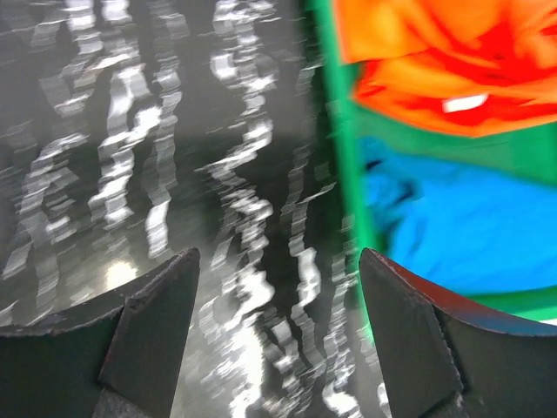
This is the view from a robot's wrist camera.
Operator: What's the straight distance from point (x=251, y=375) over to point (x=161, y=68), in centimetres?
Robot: 30.8cm
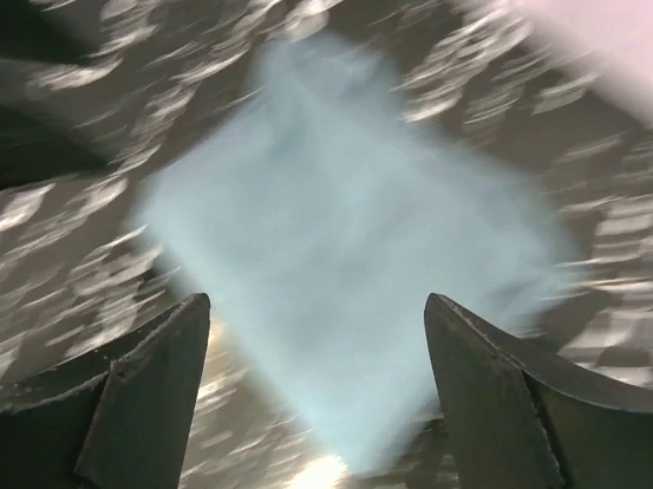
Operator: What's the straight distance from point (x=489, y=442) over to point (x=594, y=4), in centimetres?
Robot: 34.5cm
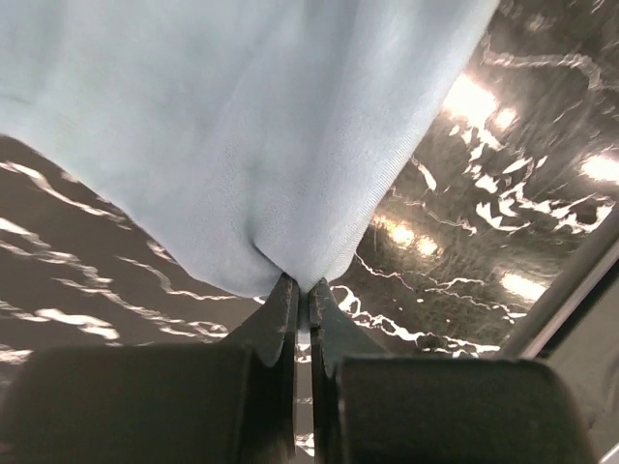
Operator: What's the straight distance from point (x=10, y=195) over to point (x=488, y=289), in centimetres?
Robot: 32.8cm
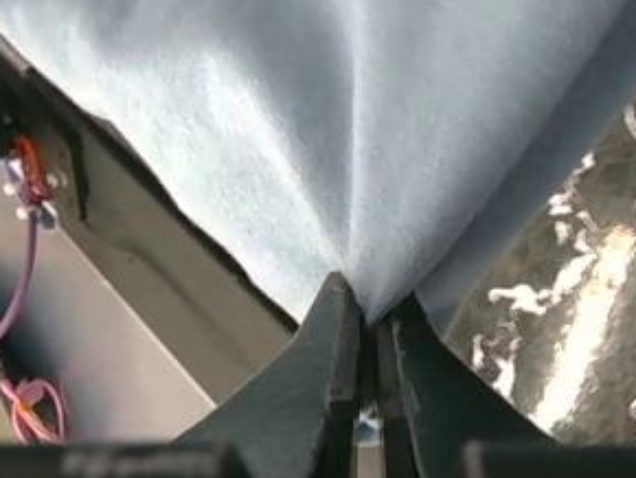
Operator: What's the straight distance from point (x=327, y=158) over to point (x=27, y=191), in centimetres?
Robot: 47.4cm
